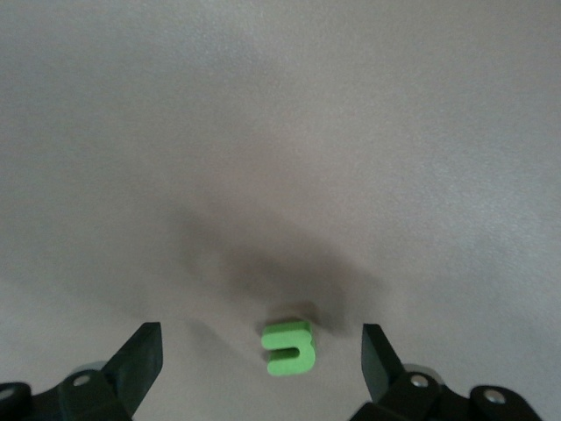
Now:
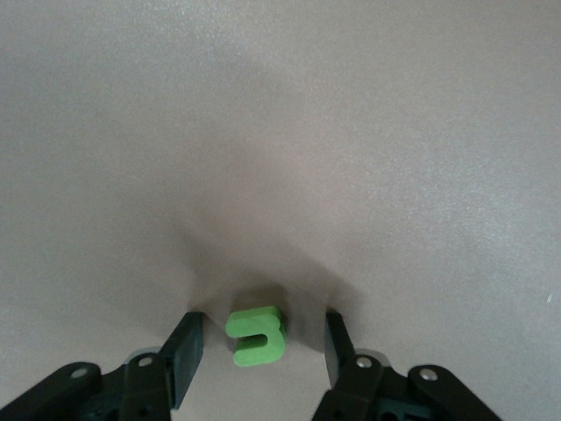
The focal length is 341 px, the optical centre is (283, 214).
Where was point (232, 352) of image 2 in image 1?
[266, 361]
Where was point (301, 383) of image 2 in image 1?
[332, 391]
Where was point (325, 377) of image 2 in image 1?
[355, 386]
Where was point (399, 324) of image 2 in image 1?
[428, 338]
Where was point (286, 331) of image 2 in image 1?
[316, 343]
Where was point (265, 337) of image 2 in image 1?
[297, 350]
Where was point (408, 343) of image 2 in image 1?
[436, 356]
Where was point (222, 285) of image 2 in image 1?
[259, 297]
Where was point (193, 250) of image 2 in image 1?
[232, 264]
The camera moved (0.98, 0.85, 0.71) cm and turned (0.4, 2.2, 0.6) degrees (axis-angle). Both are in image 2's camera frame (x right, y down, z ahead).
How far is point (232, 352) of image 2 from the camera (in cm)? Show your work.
Match in image 1: (266, 361)
Lens distortion: small
With the camera's turn undone = (266, 361) rotated by (-0.4, -2.2, -0.6) degrees = (254, 364)
Parallax in x = 254 − 232 = 22 px
Pixels from centre = 254 − 283 = -29 px
Depth = (focal length × move right − pixels from centre × move ahead) ÷ parallax = (341 × 0.98 − (-29) × 0.71) ÷ 22 = (334.18 − (-20.59)) ÷ 22 = 354.77 ÷ 22 = 16.1 cm
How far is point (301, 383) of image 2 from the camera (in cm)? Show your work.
Match in image 1: (332, 391)
Lens distortion: small
With the camera's turn undone = (332, 391) rotated by (-0.4, -2.2, -0.6) degrees = (321, 393)
Parallax in x = 321 − 301 = 20 px
Pixels from centre = 321 − 283 = 38 px
Depth = (focal length × move right − pixels from centre × move ahead) ÷ parallax = (341 × 0.98 − 38 × 0.71) ÷ 20 = (334.18 − 26.98) ÷ 20 = 307.2 ÷ 20 = 15.4 cm
